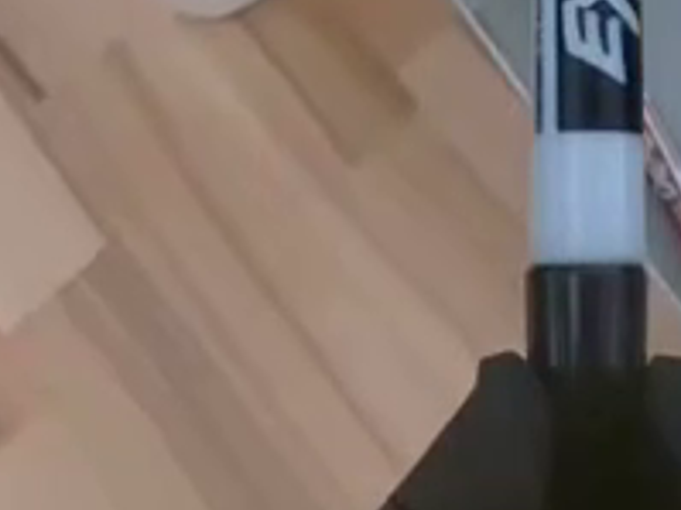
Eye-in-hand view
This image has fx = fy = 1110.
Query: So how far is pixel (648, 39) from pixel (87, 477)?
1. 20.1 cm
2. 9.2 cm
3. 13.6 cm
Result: 1
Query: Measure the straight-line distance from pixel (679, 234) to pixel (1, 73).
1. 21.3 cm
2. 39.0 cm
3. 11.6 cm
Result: 1
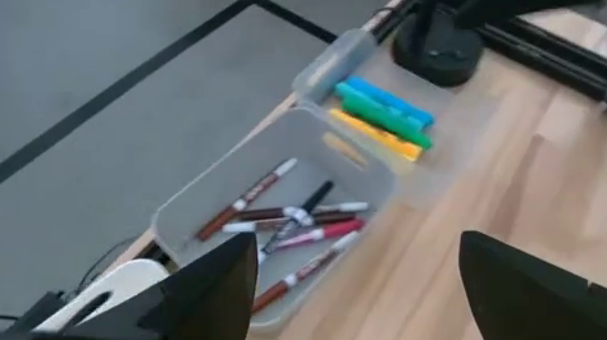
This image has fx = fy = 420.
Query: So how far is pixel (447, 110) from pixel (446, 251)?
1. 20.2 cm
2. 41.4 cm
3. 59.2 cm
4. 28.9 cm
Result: 1
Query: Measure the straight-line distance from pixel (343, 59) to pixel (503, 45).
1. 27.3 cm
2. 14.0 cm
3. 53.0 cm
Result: 1
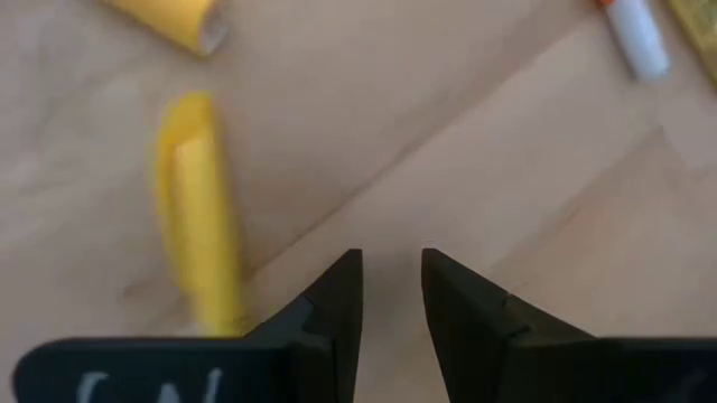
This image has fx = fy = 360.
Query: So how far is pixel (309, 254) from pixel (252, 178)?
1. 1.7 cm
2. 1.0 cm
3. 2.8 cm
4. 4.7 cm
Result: 3
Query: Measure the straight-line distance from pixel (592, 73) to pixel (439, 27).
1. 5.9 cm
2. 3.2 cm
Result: 1
